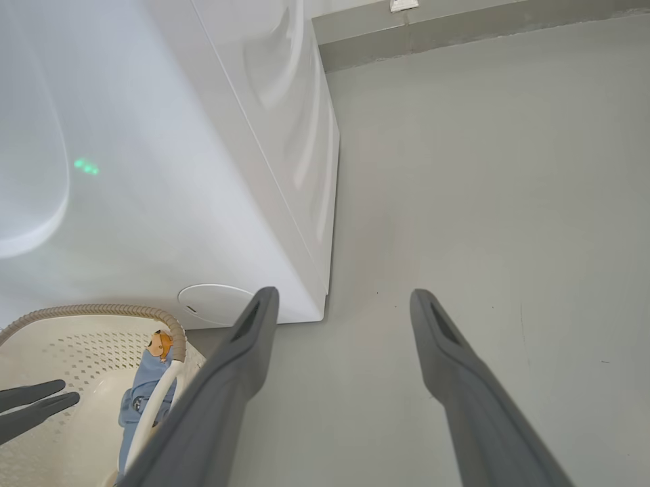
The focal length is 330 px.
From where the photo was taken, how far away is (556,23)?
29.77 inches

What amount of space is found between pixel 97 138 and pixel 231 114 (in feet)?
0.293

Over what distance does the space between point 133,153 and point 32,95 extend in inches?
2.76

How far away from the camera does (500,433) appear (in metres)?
0.063

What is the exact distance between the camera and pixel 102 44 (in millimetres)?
177

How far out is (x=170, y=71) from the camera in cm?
18.9

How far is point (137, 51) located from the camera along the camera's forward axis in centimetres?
17.9

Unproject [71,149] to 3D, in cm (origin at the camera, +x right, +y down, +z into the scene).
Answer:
(-17.6, -6.5, 23.4)

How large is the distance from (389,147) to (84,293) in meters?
0.529

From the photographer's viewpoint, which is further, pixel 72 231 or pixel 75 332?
pixel 75 332

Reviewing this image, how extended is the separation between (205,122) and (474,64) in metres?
0.747

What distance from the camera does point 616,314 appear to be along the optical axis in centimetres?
34.9

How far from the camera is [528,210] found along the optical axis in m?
0.463

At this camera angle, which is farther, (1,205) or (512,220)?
(512,220)

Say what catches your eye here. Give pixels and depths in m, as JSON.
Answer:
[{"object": "round cap", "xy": [208, 304], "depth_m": 0.401}]

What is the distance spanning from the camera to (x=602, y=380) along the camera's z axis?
12.47 inches

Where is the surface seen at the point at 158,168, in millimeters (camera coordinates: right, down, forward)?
(-118, -54, 242)

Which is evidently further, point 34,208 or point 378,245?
point 378,245
